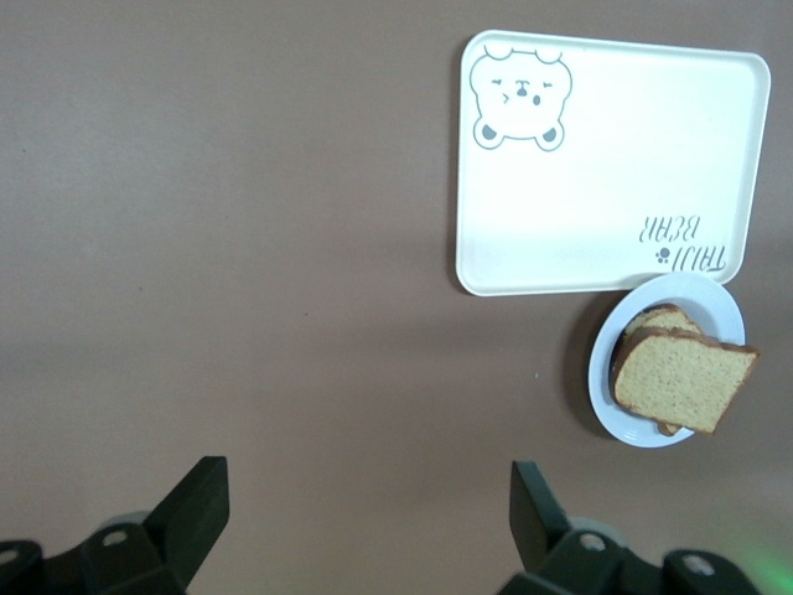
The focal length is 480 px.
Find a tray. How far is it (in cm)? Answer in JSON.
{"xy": [610, 154], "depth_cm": 53.3}
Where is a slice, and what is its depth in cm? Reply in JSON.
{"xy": [678, 377], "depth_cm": 53.6}
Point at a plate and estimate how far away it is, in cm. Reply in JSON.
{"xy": [698, 294], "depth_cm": 56.5}
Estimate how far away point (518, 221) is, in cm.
52.4
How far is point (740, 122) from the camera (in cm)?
56.2
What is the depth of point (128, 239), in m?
0.442
